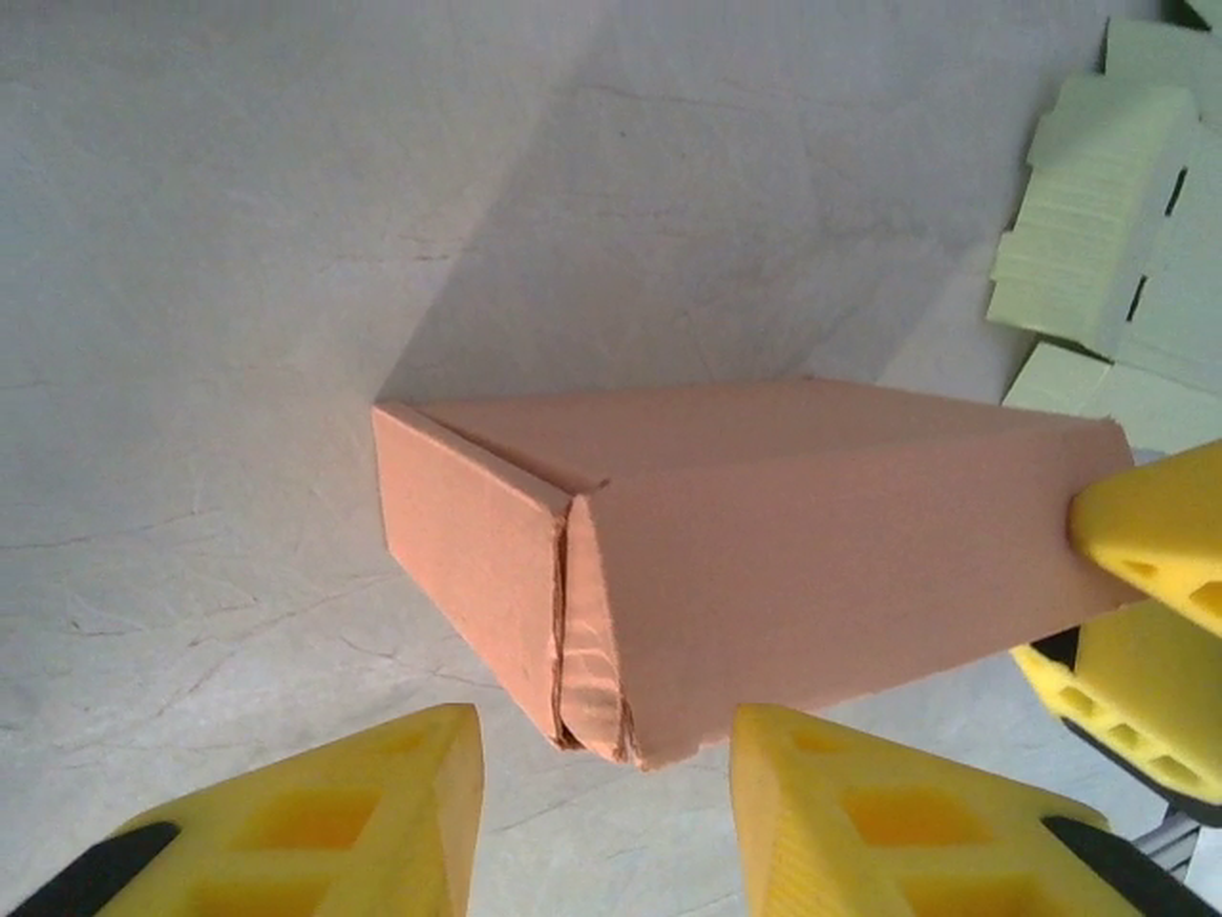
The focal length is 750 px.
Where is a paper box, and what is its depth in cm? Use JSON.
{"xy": [663, 558], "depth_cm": 10.8}
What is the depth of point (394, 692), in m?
0.21
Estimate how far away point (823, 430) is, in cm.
14.9
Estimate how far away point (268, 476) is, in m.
0.18
